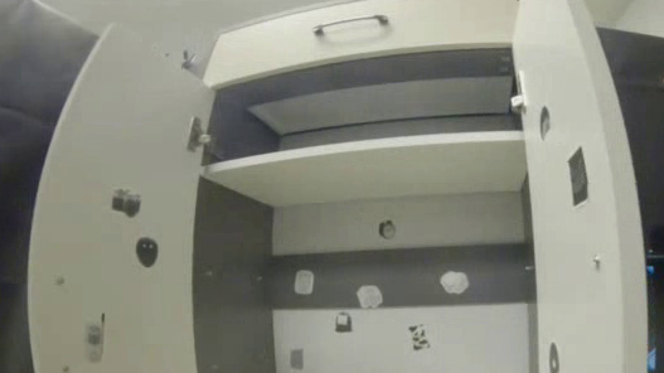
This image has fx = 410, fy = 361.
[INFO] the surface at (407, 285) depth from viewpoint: 0.72 meters
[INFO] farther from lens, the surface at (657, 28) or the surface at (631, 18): The surface at (631, 18)
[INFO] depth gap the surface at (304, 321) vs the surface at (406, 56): 0.20 meters
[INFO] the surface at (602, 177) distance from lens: 0.20 meters
